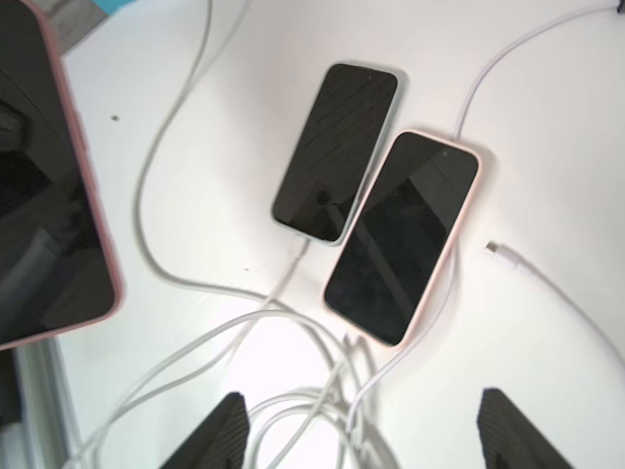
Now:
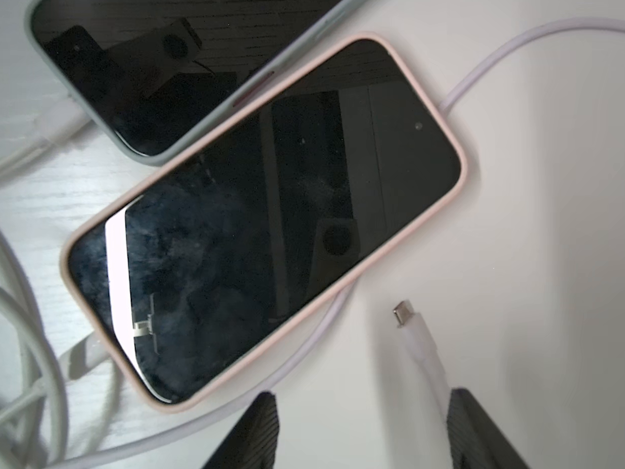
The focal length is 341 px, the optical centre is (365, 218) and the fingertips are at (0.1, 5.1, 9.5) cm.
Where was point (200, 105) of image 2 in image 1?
[346, 209]
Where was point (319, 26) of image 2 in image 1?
[378, 143]
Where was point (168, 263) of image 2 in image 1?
[364, 280]
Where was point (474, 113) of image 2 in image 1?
[474, 129]
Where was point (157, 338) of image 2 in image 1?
[375, 316]
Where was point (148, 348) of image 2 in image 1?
[373, 323]
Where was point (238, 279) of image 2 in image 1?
[397, 270]
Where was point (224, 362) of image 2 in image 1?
[411, 312]
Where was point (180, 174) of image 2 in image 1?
[350, 241]
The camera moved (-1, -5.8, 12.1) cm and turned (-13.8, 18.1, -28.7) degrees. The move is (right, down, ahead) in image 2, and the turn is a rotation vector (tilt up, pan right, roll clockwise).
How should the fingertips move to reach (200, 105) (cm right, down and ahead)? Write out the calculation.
Match in image 1: (346, 209)
Lens distortion: small
Corrected for the turn = (346, 209) rotated by (13.8, -18.1, 28.7) degrees = (263, 86)
Parallax in x = 263 - 200 = 63 px
Pixels from centre = 263 - 365 = -102 px
Depth = (focal length * move right - pixels from centre * move ahead) / parallax = (341 * (-1) - (-102) * 12.1) / 63 = (-341 - (-1234.2)) / 63 = 893.2 / 63 = 14.2 cm
Right of the camera ≈ -6.8 cm
Down from the camera ≈ -4.3 cm
Offset = (right, down, depth) - fingertips = (-6.8, -4.3, 14.2) - (0.1, 5.1, 9.5) = (-6.9, -9.4, 4.7) cm
Would the fingertips close on that exact spot? no
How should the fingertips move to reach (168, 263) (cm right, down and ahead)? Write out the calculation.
Match in image 1: (364, 280)
Lens distortion: small
Corrected for the turn = (364, 280) rotated by (13.8, -18.1, 28.7) degrees = (246, 165)
Parallax in y = 165 - 263 = -98 px
Pixels from centre = 165 - 218 = -53 px
Depth = (focal length * move down - pixels from centre * move ahead) / parallax = (341 * (-5.8) - (-53) * 12.1) / (-98) = (-1977.8 - (-641.3)) / (-98) = -1336.5 / (-98) = 13.6 cm
Right of the camera = (x - centre x) * depth / focal length = (168 - 365) * 13.6 / 341 = -7.9 cm
Down from the camera = (y - centre y) * depth / focal length = (263 - 218) * 13.6 / 341 = 1.8 cm
Offset = (right, down, depth) - fingertips = (-7.9, 1.8, 13.6) - (0.1, 5.1, 9.5) = (-8.0, -3.3, 4.1) cm
Would the fingertips close on that exact spot? no
